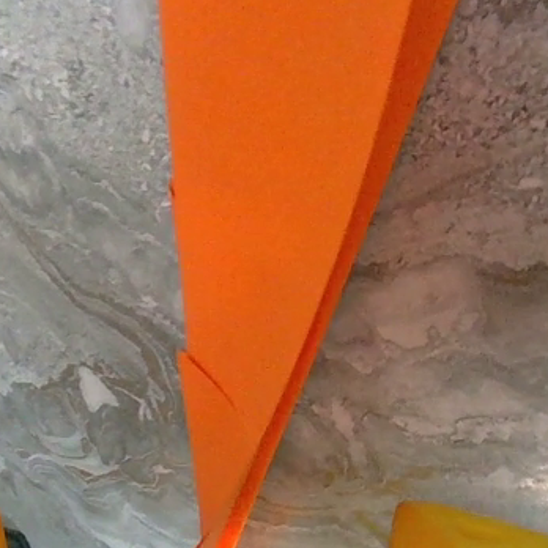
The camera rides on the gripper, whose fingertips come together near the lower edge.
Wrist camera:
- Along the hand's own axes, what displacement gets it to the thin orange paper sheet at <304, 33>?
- 0.020 metres to the right, 0.069 metres up, 0.054 metres forward
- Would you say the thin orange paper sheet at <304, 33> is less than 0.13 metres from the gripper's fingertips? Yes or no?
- yes
